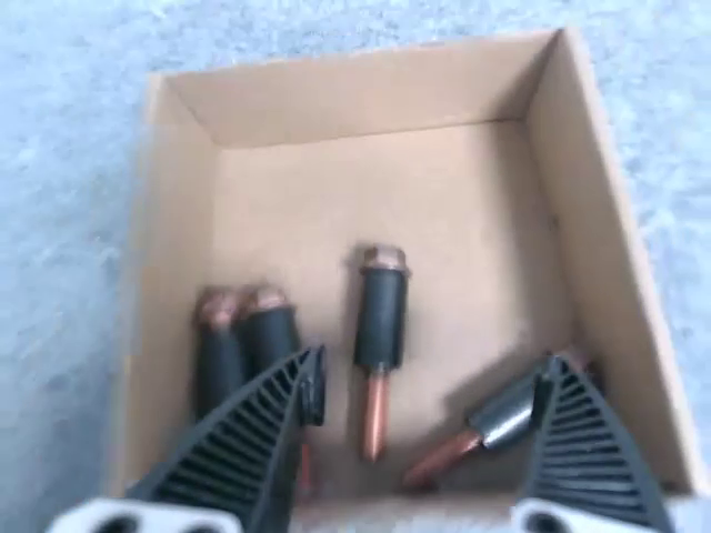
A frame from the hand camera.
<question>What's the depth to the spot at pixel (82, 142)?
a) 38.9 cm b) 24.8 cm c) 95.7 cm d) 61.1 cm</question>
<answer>b</answer>
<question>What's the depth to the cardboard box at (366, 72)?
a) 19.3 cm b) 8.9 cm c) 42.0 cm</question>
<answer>a</answer>
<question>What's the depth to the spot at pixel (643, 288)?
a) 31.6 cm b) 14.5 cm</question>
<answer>b</answer>
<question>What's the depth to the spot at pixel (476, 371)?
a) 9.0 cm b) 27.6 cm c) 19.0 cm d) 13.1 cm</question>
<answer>c</answer>
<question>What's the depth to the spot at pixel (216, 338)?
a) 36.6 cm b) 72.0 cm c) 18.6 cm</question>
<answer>c</answer>
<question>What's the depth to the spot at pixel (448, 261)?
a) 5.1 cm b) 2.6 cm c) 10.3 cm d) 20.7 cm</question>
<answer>d</answer>
